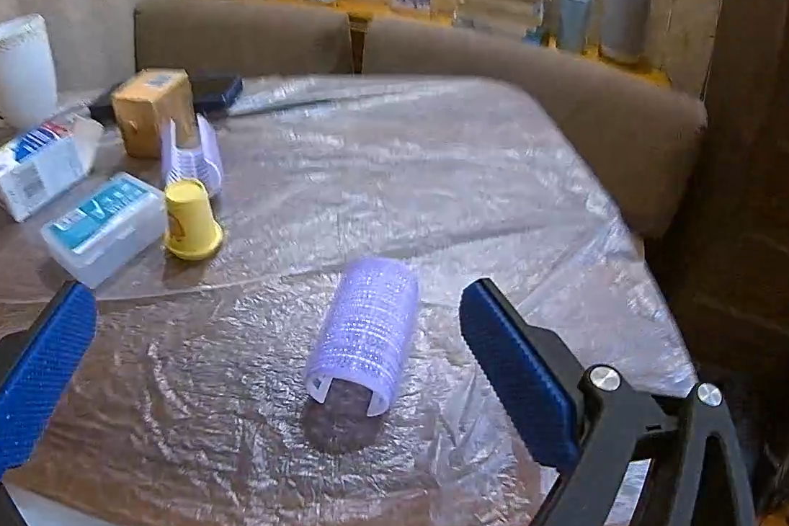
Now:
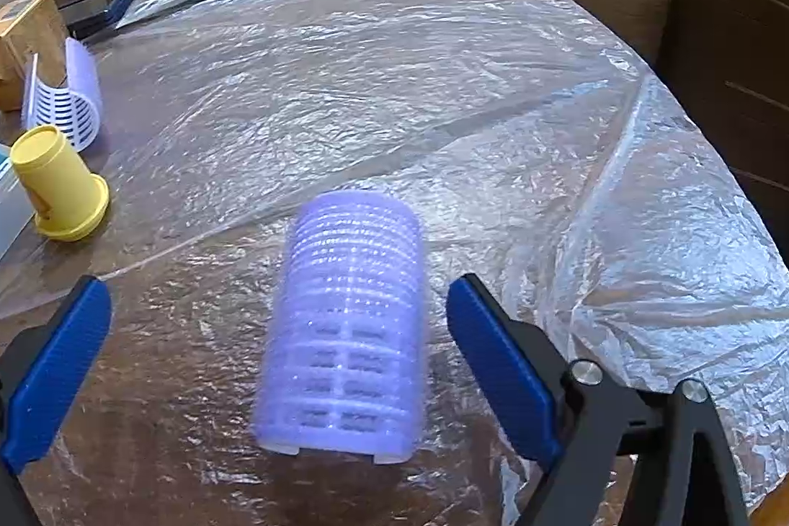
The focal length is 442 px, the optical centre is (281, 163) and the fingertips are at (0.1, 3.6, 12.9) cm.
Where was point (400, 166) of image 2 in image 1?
[416, 255]
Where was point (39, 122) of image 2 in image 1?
[177, 174]
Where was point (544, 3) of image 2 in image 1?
[552, 154]
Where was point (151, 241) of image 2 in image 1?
[248, 270]
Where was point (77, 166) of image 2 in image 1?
[208, 212]
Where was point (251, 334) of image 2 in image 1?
[306, 334]
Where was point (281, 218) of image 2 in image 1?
[336, 273]
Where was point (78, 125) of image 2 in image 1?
[204, 182]
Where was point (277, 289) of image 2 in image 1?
[327, 311]
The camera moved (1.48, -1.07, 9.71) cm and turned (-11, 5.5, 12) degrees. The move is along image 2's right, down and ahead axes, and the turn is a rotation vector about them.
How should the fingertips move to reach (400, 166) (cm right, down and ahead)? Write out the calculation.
Match in image 1: (416, 255)
Lens distortion: too large to triangulate
Estimated depth ≈ 16.7 cm
Right of the camera = (x - centre x) * depth / focal length = (400 - 281) * 16.7 / 442 = 4.5 cm
Down from the camera = (y - centre y) * depth / focal length = (166 - 163) * 16.7 / 442 = 0.1 cm
Offset = (right, down, depth) - fingertips = (4.5, 0.1, 16.7) - (0.1, 3.6, 12.9) = (4.4, -3.5, 3.8) cm
Between the fingers? no
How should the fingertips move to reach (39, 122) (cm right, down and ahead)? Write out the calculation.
Match in image 1: (177, 174)
Lens distortion: too large to triangulate
Estimated depth ≈ 19.0 cm
Right of the camera ≈ -11.7 cm
Down from the camera ≈ -1.9 cm
Offset = (right, down, depth) - fingertips = (-11.7, -1.9, 19.0) - (0.1, 3.6, 12.9) = (-11.8, -5.5, 6.1) cm
Between the fingers? no
